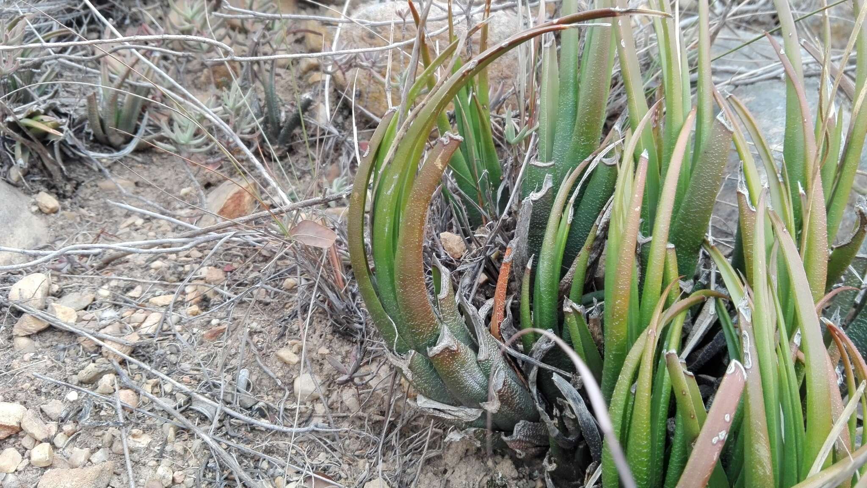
Need depth of the large rock @ (78,477) from the camera. Measure in m. Answer in JSON.
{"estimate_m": 0.513}
What's the depth to the succulent plant @ (117,108)? Measure in m. Answer in JSON.
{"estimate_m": 0.789}
Work out how far the large rock @ (78,477) is from the succulent plant @ (117,108). Measure in m. Answer in JSON.
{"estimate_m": 0.415}
Give me the depth of the point at (96,300). Measure in m. Answer in JSON.
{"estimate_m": 0.649}
Depth estimate for the point at (672,58), please. Measure in m. Answer in JSON.
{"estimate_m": 0.466}
The point at (157,406) and the point at (96,300): distance? Measure in m. Answer in JSON.
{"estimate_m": 0.139}
